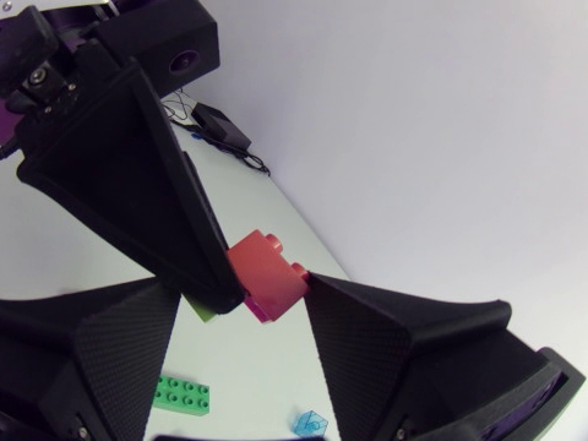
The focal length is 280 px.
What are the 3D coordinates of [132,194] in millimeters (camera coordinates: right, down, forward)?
(-51, -8, 77)

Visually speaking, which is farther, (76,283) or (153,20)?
(76,283)

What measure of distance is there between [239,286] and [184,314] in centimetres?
26.8

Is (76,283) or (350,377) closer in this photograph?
(350,377)

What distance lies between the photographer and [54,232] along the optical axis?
9.73 inches

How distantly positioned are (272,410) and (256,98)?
39.75 inches

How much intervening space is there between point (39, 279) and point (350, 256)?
670mm

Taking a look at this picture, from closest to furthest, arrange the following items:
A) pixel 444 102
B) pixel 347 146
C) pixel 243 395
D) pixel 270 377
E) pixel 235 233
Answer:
pixel 243 395
pixel 270 377
pixel 235 233
pixel 444 102
pixel 347 146

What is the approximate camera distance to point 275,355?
35.5 centimetres

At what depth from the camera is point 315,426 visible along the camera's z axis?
0.890 ft

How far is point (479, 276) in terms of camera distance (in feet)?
1.693

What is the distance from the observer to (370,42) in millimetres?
700

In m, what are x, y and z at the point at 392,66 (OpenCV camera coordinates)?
(0.294, -0.419, 0.663)

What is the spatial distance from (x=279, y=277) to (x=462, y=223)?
588mm

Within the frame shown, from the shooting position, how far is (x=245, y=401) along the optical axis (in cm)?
27.0

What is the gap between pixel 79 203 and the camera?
2.61 inches

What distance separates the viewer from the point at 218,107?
3.770 ft

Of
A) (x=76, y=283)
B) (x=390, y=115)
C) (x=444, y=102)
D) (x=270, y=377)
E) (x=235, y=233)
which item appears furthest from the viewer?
(x=390, y=115)

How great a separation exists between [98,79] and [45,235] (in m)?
0.295

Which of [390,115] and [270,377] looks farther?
[390,115]

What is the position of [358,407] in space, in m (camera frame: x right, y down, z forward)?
(0.024, 0.062, 0.077)

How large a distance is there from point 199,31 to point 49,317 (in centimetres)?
12.9

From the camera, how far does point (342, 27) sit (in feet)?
2.501
